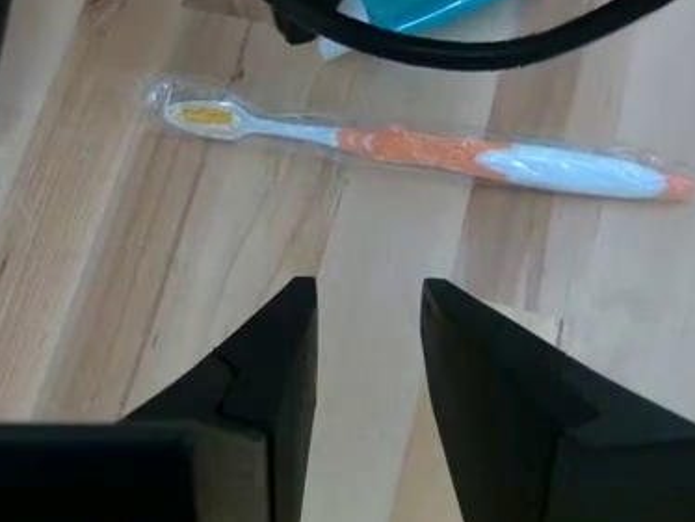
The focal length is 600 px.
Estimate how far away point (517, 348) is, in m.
0.07
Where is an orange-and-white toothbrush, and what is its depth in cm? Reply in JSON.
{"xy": [541, 168], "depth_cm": 20.1}
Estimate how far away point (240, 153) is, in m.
0.23
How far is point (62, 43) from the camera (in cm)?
25.4
